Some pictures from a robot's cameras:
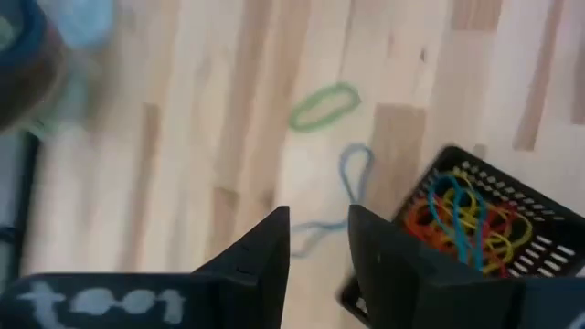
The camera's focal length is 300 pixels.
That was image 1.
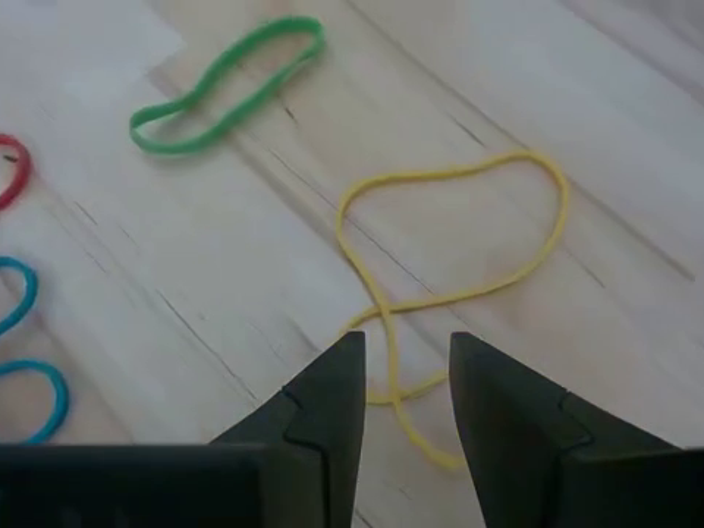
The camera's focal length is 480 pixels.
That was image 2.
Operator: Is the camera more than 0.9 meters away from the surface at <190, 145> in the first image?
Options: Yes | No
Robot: No
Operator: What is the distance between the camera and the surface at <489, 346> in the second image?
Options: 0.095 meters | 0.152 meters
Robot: 0.095 meters
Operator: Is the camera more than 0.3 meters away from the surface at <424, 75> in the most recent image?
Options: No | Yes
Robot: No
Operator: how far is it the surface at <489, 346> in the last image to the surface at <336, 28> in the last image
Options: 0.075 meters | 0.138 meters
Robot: 0.138 meters
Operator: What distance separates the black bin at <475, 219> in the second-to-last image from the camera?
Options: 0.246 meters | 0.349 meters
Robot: 0.246 meters
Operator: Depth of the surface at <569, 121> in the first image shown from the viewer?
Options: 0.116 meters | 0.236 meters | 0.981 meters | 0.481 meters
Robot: 0.236 meters
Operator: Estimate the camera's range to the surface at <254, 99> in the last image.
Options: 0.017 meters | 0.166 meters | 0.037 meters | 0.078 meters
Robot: 0.166 meters
